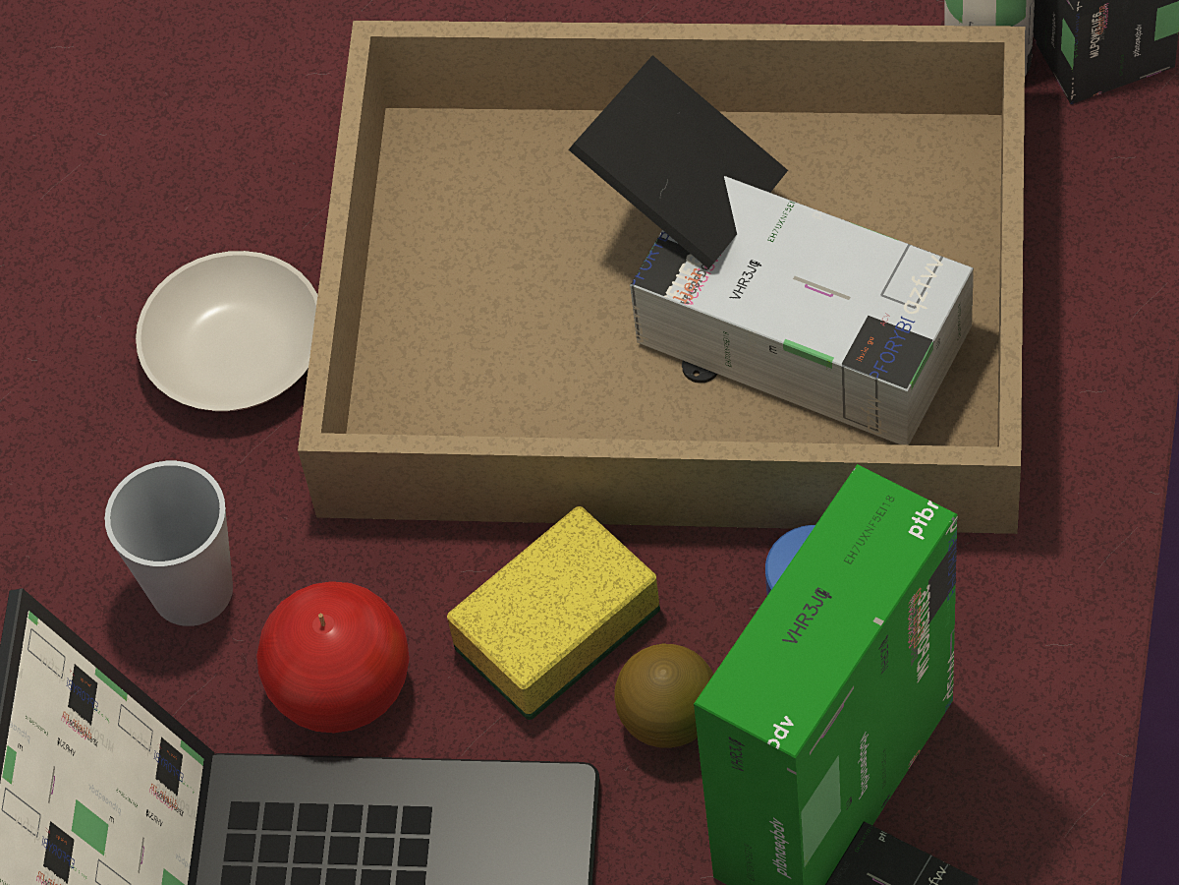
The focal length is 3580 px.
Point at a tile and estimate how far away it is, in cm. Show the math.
Location: (675, 158)
Edges: (610, 102), (729, 203)
Span in the image = √((729 - 610)² + (203 - 102)²) = 156 px
True span ≈ 9.0 cm
Depth = focal length × true span / span in the image = 3580 × 9.0 / 156 = 206.5 cm
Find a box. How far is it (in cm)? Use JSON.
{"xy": [830, 686], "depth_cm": 174.5}
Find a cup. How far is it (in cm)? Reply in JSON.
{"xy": [172, 530], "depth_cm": 202.6}
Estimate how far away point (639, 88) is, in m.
2.081
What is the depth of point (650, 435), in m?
2.066
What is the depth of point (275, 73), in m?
2.225
